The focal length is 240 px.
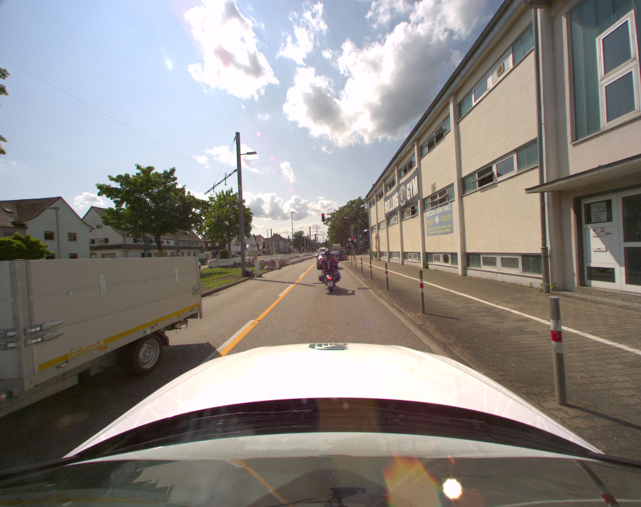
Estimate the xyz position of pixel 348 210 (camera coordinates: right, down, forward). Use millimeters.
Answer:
(6210, -11045, 64239)

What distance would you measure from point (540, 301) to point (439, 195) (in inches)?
379

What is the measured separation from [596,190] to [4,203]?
4967 centimetres

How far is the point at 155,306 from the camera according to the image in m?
3.38

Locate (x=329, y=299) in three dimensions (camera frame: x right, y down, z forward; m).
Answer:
(0.14, 1.51, 7.72)

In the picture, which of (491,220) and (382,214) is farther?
(382,214)

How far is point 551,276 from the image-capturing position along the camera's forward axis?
6339 millimetres

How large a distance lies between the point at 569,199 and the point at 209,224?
35360 millimetres

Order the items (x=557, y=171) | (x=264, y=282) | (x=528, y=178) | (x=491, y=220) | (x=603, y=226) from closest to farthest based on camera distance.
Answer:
1. (x=603, y=226)
2. (x=557, y=171)
3. (x=528, y=178)
4. (x=491, y=220)
5. (x=264, y=282)

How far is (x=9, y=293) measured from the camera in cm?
243

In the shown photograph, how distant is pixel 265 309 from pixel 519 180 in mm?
8497

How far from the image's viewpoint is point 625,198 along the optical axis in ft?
19.9

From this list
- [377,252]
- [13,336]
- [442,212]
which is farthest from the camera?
[377,252]

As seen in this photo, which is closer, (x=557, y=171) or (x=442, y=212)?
(x=557, y=171)

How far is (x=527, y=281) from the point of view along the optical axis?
7.29 metres

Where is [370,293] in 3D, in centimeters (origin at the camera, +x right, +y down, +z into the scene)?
(163, 148, 860)

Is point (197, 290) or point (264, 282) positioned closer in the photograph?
point (197, 290)

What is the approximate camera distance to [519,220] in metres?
7.43

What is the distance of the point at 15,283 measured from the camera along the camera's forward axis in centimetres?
247

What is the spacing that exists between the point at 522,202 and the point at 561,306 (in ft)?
11.7

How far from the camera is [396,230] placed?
20513 millimetres

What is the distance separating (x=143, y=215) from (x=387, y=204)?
71.4 ft

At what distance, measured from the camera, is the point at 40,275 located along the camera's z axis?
2428 mm
